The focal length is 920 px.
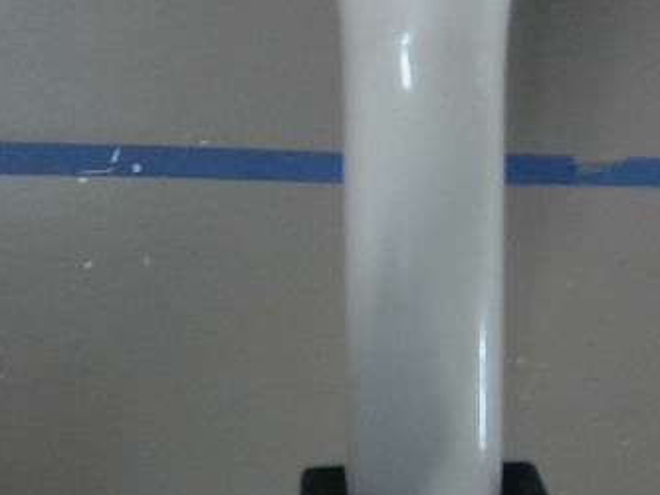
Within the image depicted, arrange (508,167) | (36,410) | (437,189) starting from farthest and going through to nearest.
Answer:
(36,410) > (508,167) > (437,189)

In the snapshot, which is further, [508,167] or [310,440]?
[310,440]

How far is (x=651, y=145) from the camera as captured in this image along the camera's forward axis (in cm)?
28.1

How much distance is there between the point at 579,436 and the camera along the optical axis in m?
0.329

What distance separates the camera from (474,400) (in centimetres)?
13.9

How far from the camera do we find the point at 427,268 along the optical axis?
134mm

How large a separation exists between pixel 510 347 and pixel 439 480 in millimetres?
175

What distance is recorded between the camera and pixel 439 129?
12.9 cm

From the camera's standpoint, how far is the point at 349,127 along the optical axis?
0.441ft

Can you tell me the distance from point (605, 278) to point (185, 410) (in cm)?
14.5

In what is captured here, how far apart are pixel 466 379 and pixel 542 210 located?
15.9 cm

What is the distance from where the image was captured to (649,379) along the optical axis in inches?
12.65

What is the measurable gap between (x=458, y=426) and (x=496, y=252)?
0.088 ft

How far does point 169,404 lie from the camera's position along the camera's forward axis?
1.002 feet

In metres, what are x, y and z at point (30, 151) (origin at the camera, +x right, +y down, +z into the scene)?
(-0.085, -0.027, 0.262)

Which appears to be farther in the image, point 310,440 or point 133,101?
point 310,440

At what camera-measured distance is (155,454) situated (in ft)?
1.029

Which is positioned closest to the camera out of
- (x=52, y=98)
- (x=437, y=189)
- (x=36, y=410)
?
(x=437, y=189)

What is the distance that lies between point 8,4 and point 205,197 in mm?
76

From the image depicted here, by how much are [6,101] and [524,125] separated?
149 mm

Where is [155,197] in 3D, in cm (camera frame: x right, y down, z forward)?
(-5.1, -1.5, 27.2)

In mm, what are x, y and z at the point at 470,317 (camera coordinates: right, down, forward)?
(21, 10, 137)
